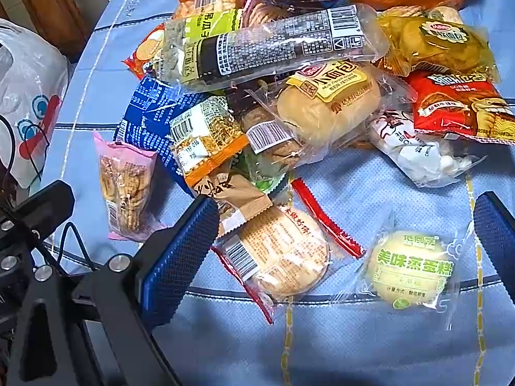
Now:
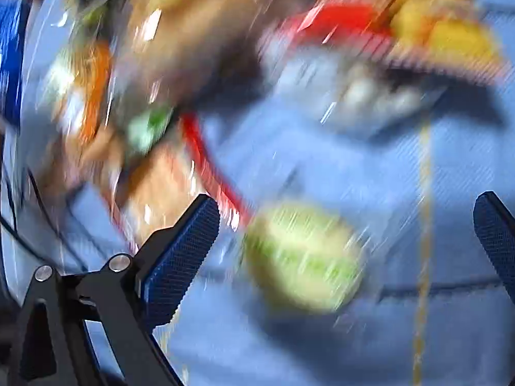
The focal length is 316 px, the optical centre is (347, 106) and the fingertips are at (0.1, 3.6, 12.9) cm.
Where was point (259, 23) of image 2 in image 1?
[377, 114]
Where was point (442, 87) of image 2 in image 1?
[485, 155]
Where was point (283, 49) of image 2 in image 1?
[401, 133]
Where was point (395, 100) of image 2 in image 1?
[461, 165]
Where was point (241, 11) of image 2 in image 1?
[371, 105]
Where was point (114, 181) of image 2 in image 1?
[229, 228]
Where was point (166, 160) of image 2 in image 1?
[286, 212]
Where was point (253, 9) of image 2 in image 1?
[377, 104]
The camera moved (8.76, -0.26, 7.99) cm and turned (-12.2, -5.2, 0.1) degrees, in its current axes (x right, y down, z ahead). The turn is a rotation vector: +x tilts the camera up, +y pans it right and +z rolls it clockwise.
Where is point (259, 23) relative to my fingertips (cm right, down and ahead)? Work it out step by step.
Match in image 1: (377, 114)
Lens distortion: small
With the camera's turn undone = (377, 114) rotated by (12.2, 5.2, -0.1) degrees = (407, 46)
Parallax in x = 407 − 259 = 148 px
Pixels from centre = 407 − 347 = 60 px
Depth = (focal length × move right − pixels from centre × move ahead) ÷ parallax = (316 × 8.76 − 60 × 7.99) ÷ 148 = (2768.16 − 479.4) ÷ 148 = 2288.76 ÷ 148 = 15.5 cm
Right of the camera ≈ -4.6 cm
Down from the camera ≈ -4.3 cm
Offset = (right, down, depth) − fingertips = (-4.6, -4.3, 15.5) − (0.1, 3.6, 12.9) = (-4.7, -7.9, 2.6) cm
Between the fingers? no
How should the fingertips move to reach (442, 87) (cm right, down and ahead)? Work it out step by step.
Match in image 1: (485, 155)
Lens distortion: too large to triangulate
Depth ≈ 15.7 cm
Right of the camera ≈ 4.9 cm
Down from the camera ≈ -1.0 cm
Offset = (right, down, depth) − fingertips = (4.9, -1.0, 15.7) − (0.1, 3.6, 12.9) = (4.8, -4.6, 2.8) cm
Between the fingers? no
